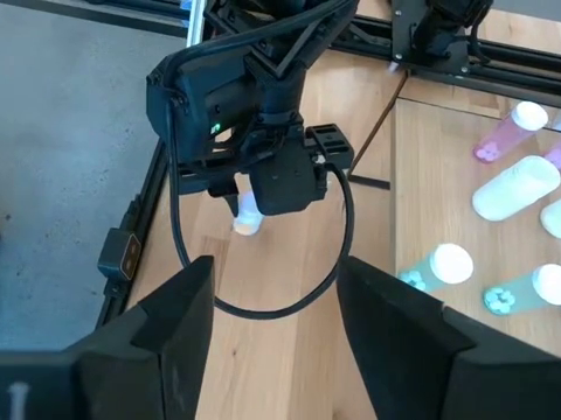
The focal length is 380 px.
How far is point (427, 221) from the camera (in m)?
0.335
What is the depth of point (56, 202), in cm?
130.2
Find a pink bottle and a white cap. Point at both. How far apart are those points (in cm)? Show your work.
Pink bottle: at (525, 120), depth ≈ 31.5 cm
White cap: at (554, 280), depth ≈ 25.3 cm
Offset in the image plane ≈ 12.5 cm
Depth offset = 31.5 - 25.3 = 6.2 cm
Straight-line distance = √(offset in the image plane² + depth offset²) = √(12.5² + 6.2²) = 14.0 cm
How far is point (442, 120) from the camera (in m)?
0.386
